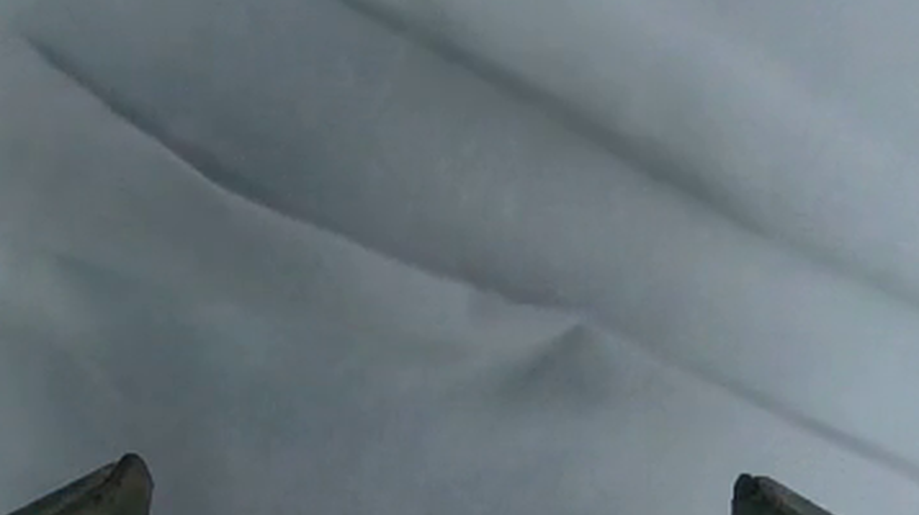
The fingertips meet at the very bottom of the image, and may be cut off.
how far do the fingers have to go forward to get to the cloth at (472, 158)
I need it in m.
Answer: 0.075 m
